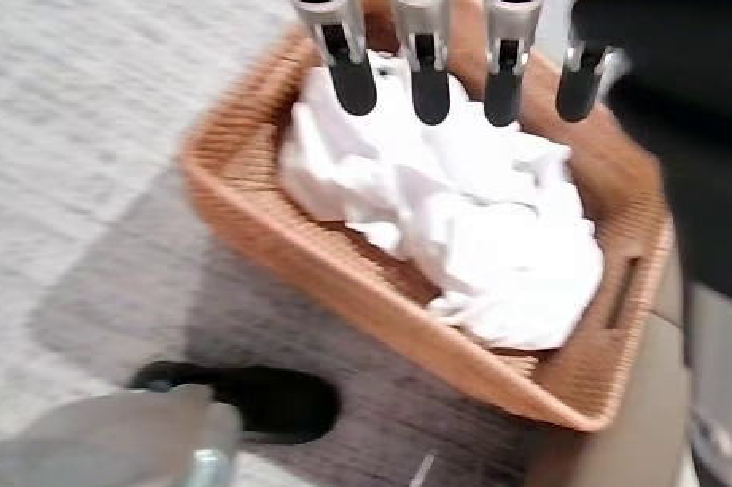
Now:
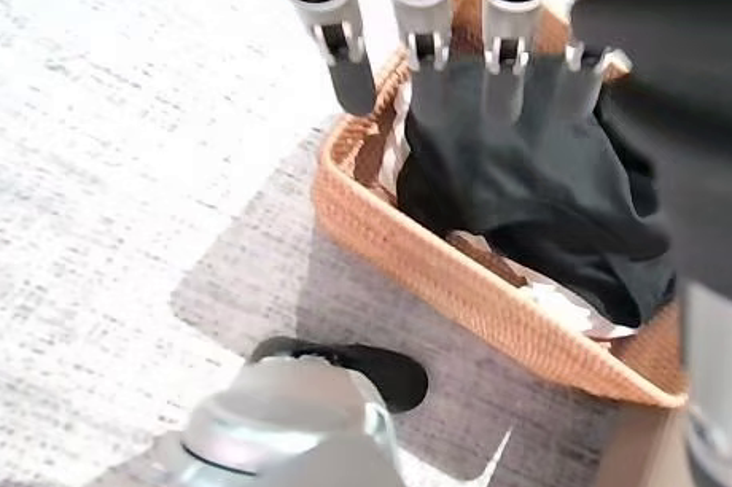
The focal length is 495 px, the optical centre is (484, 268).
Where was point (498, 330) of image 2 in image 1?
[413, 348]
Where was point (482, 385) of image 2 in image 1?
[403, 407]
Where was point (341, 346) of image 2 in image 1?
[237, 369]
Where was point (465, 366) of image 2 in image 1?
[383, 387]
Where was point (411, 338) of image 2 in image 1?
[322, 357]
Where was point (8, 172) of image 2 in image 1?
out of view
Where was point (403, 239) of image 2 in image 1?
[291, 253]
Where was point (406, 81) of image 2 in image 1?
[303, 74]
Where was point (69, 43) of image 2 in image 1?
out of view
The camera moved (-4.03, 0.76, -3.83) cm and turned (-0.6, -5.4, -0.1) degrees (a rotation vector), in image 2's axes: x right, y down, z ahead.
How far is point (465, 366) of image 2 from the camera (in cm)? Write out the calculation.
Match in image 1: (383, 387)
Lens distortion: small
Without the rotation = (383, 387) rotated by (0.6, 5.4, 0.1) degrees = (431, 380)
Parallax in x = 431 - 465 = -34 px
Pixels from centre = 431 - 484 = -53 px
Depth = (focal length · move right - pixels from centre · move ahead) / parallax = (495 · (-4.03) - (-53) · (-3.83)) / (-34) = (-1994.85 - 202.99) / (-34) = -2197.84 / (-34) = 64.6 cm
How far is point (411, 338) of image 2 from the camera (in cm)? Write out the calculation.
Match in image 1: (322, 357)
Lens distortion: small
Without the rotation = (322, 357) rotated by (0.6, 5.4, 0.1) degrees = (372, 349)
Parallax in x = 372 - 411 = -39 px
Pixels from centre = 372 - 484 = -112 px
Depth = (focal length · move right - pixels from centre · move ahead) / parallax = (495 · (-4.03) - (-112) · (-3.83)) / (-39) = (-1994.85 - 428.96) / (-39) = -2423.81 / (-39) = 62.1 cm
